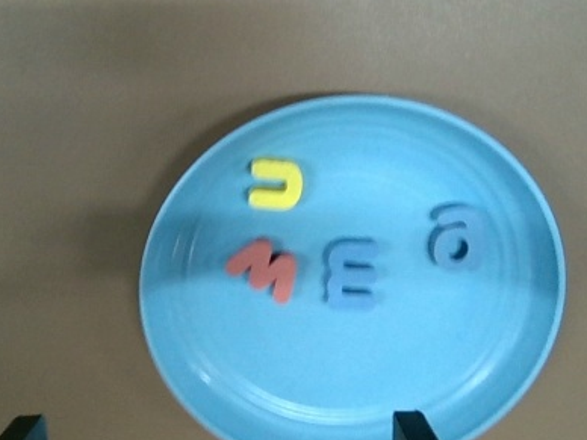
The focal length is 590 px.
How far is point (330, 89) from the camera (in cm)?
26.6
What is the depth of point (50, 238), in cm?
29.5
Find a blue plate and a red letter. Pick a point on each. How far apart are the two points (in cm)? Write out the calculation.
Blue plate: at (406, 236), depth: about 28.2 cm
Red letter: at (268, 272), depth: about 28.5 cm
Gap across the image: about 6.9 cm
Depth gap = 28.5 - 28.2 = 0.3 cm
Straight-line distance = sqrt(gap across the image^2 + depth gap^2) = sqrt(6.9^2 + 0.3^2) = 6.9 cm
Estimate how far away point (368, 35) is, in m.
0.258
